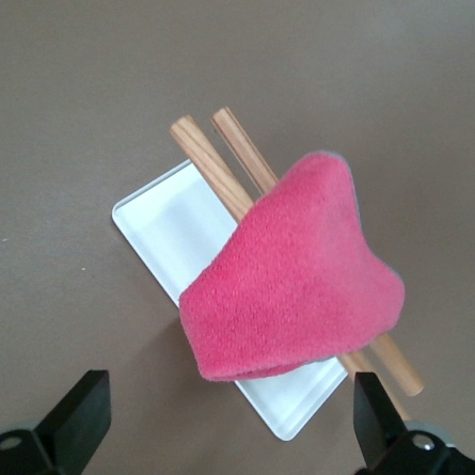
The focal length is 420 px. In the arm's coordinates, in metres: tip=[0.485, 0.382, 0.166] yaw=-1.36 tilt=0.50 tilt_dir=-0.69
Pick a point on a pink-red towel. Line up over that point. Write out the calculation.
Pink-red towel: at (289, 295)
Spot straight below the gripper: (200, 365)
Error right in the image ≈ 0.039 m
Error up in the image ≈ 0.035 m
Image right, in the arm's axes = (cos(yaw), sin(yaw)) = (cos(-1.36), sin(-1.36)) = (0.209, -0.978)
Image up, in the arm's axes = (-sin(yaw), cos(yaw)) = (0.978, 0.209)
Move = error right · image right + error up · image up = 0.039 · (0.209, -0.978) + 0.035 · (0.978, 0.209) = (0.042, -0.031) m
Goal = tip + move = (0.485, 0.382) + (0.042, -0.031) = (0.527, 0.351) m
Length of the move = √(0.042² + (-0.031)²) = 0.052 m
Lined up already (within 0.02 m)? 0.052 ≥ 0.02, so no
